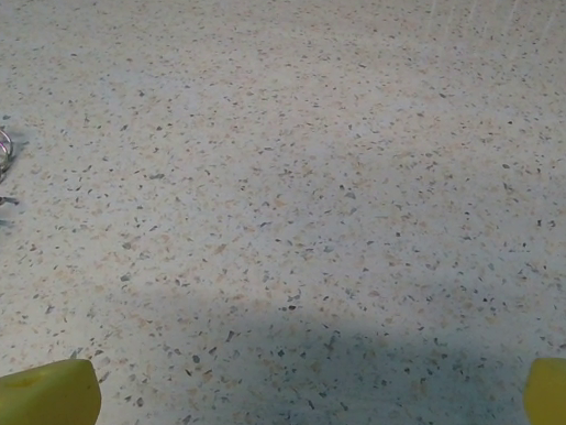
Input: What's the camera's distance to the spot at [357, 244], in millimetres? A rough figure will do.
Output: 200
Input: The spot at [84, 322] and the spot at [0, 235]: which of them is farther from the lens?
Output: spot at [0, 235]
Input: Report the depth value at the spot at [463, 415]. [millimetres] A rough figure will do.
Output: 152
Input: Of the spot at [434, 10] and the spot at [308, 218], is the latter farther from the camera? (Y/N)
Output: N
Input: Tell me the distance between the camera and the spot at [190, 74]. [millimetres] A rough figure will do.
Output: 287
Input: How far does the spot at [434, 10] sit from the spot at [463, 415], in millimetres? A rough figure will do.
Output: 308
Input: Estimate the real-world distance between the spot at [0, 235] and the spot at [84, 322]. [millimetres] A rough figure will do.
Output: 68
